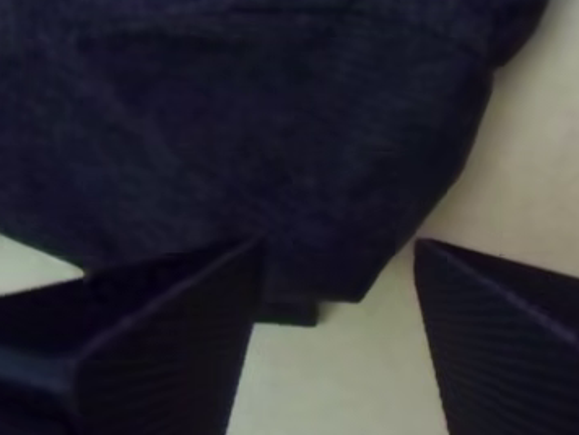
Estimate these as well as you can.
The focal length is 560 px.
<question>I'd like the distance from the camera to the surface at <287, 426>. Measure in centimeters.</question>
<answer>16.1</answer>
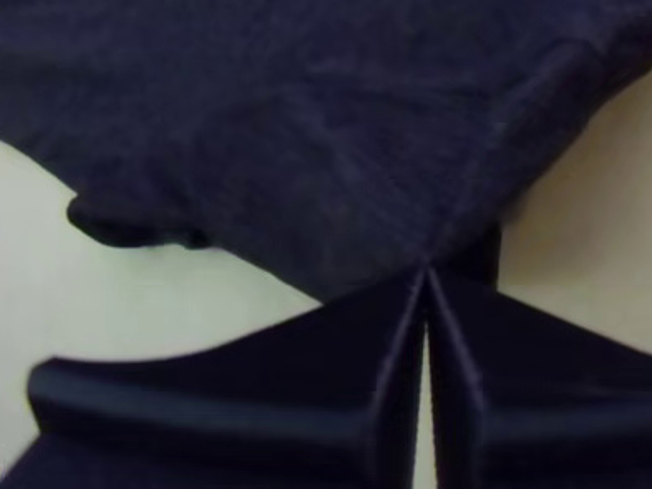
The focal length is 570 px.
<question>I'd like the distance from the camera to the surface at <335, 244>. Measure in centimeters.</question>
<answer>19.3</answer>
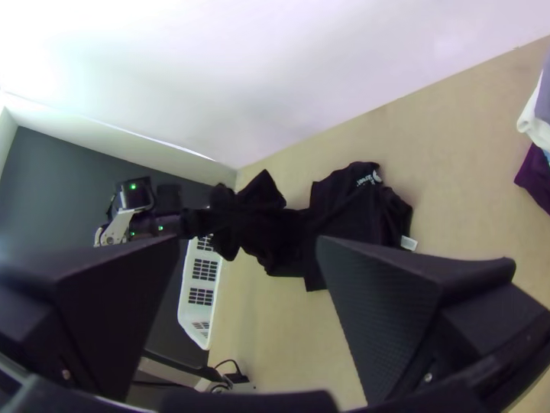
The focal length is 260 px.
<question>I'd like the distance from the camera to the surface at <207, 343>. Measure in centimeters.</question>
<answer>82.3</answer>
